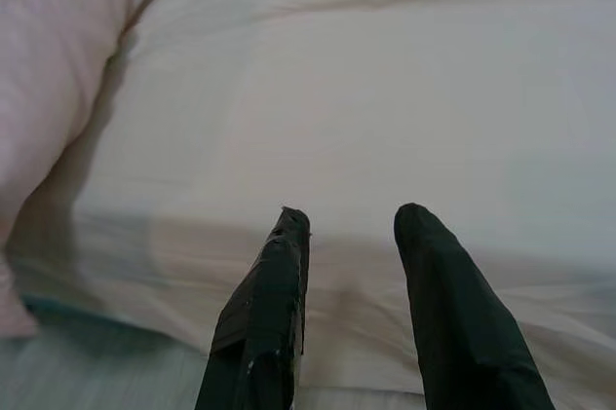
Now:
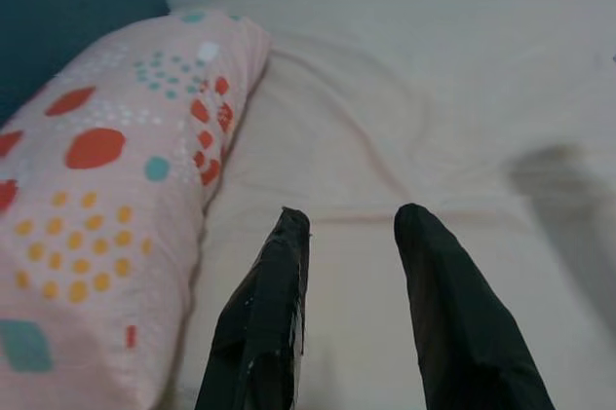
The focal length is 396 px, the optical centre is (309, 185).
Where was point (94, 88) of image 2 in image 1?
out of view
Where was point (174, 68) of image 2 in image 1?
out of view
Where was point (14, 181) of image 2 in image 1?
out of view
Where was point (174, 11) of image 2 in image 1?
out of view
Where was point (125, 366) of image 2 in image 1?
out of view
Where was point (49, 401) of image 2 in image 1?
out of view
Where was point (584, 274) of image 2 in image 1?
out of view
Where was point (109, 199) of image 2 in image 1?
out of view
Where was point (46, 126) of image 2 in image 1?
out of view
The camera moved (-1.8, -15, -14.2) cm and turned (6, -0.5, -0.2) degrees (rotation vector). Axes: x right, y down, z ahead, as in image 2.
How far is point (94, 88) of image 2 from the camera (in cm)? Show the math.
Match in image 1: out of view, so can't triangulate
Depth ≈ 48.9 cm
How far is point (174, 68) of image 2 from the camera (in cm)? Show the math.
Match in image 1: out of view, so can't triangulate
Depth ≈ 51.8 cm
